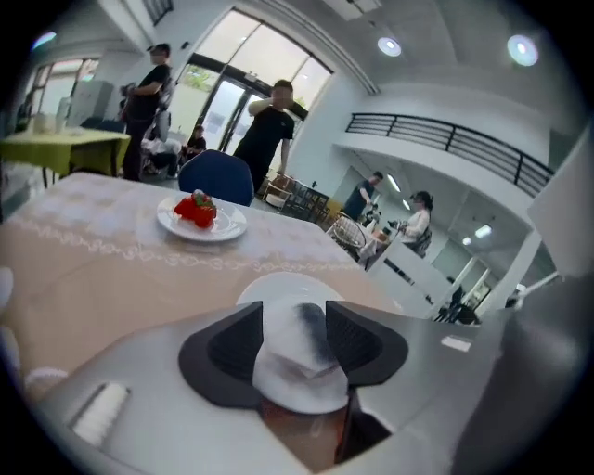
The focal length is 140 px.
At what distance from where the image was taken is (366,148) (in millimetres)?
3112

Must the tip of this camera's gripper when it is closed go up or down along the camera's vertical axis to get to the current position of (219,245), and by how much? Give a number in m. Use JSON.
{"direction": "up", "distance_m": 0.040}

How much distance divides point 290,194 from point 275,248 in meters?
3.299

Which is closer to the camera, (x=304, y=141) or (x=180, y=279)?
(x=180, y=279)

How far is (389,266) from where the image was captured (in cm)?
57.8

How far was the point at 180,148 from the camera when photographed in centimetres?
159.7

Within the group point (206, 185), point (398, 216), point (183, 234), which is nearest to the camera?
point (183, 234)

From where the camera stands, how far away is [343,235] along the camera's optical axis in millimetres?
1585

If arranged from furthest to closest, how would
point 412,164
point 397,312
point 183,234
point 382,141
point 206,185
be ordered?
point 382,141 > point 412,164 > point 206,185 > point 397,312 > point 183,234

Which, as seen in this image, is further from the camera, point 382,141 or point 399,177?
point 399,177

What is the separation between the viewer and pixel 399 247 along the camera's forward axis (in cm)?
55.4

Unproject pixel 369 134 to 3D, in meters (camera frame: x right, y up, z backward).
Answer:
(1.958, 2.701, -3.035)

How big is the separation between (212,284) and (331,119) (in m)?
4.878

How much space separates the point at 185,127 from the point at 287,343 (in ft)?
13.046

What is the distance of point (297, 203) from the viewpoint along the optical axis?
342.1 cm

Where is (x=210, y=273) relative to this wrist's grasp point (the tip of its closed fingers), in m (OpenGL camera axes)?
(-0.101, 0.013, -0.025)

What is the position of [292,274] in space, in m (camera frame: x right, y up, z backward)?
(-0.005, -0.052, -0.183)

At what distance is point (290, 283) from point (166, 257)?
0.478 ft

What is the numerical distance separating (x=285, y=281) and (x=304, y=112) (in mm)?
4630

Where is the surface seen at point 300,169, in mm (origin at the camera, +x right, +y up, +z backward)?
(102, 1944, -3882)

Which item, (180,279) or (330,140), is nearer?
(180,279)

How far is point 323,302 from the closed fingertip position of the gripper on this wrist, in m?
0.068

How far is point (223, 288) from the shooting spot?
128 millimetres

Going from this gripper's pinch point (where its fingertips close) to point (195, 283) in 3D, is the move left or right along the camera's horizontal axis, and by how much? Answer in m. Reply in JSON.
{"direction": "left", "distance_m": 0.107}

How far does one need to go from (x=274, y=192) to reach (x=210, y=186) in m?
2.703

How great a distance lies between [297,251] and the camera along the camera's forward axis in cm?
25.8

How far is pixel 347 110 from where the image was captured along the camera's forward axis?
334.1 centimetres
